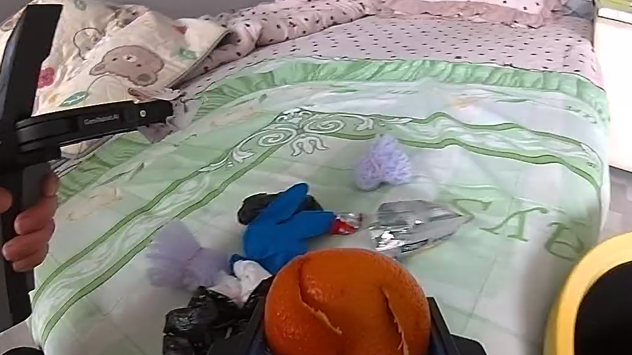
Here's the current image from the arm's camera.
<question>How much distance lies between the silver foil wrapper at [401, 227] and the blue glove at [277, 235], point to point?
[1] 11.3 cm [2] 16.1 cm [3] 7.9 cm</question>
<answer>1</answer>
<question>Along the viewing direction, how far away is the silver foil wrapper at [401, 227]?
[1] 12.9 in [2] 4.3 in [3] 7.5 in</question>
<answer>1</answer>
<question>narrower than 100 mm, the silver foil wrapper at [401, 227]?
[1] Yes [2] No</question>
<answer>1</answer>
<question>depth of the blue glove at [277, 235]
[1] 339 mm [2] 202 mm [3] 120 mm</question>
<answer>1</answer>
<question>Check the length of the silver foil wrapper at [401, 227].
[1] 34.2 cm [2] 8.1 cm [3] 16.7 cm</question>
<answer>2</answer>
